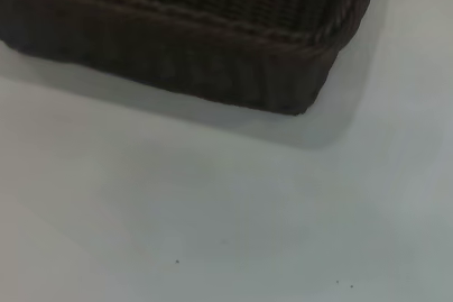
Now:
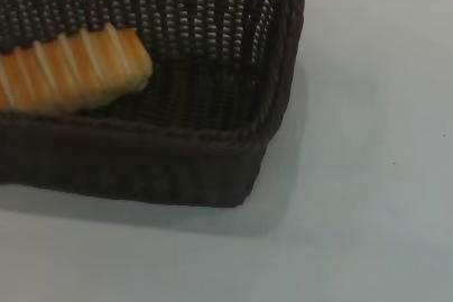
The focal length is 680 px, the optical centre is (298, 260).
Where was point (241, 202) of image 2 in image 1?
[304, 111]
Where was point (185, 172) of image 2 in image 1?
[249, 72]
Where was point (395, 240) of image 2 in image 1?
out of view
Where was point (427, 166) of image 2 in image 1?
out of view
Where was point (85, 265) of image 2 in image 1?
[138, 158]
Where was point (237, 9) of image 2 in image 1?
out of view
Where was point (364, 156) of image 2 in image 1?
[441, 74]
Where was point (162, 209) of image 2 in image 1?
[220, 108]
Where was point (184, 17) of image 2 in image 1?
out of view
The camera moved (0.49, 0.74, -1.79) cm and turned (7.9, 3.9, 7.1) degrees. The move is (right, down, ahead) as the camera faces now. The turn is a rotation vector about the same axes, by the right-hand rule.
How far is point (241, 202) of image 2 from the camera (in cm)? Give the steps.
Match in image 1: (304, 111)
Lens distortion: small
Without the rotation = (304, 111) rotated by (-7.9, -3.9, -7.1) degrees = (246, 210)
Shift in y = 210 - 202 = 8 px, too small to triangulate
Depth ≈ 52.4 cm
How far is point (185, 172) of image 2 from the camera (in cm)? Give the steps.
Match in image 1: (249, 72)
Lens distortion: small
Without the rotation = (249, 72) rotated by (-7.9, -3.9, -7.1) degrees = (187, 179)
Shift in y = 179 - 172 = 7 px, too small to triangulate
Depth ≈ 46.7 cm
